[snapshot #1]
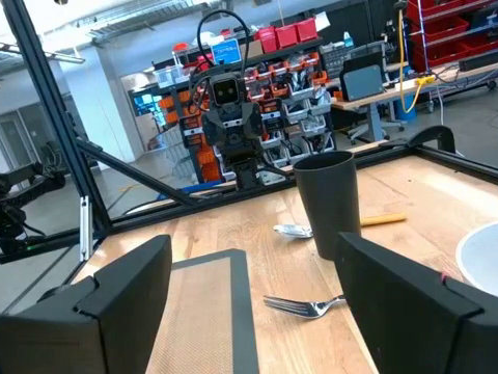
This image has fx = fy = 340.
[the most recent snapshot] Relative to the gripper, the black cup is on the right.
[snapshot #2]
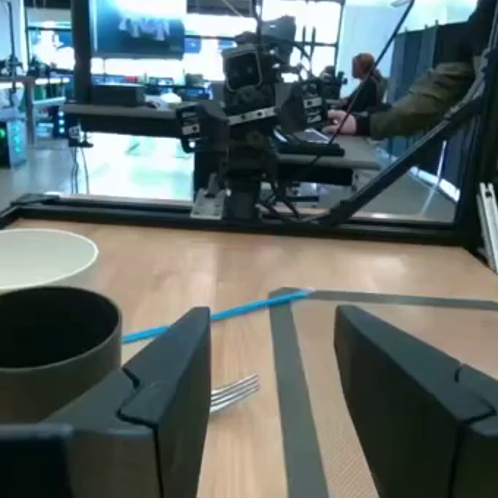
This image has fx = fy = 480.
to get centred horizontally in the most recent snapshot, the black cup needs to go right.
